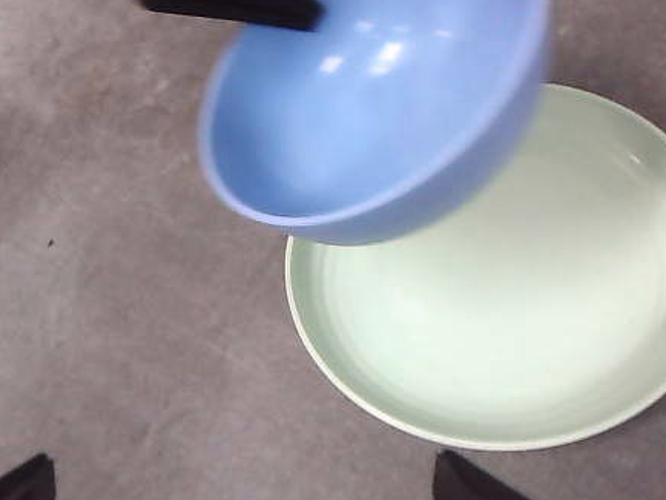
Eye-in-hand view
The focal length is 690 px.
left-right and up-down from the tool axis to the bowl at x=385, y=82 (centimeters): 6 to the right / 6 up
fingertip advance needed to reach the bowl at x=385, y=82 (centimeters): 20
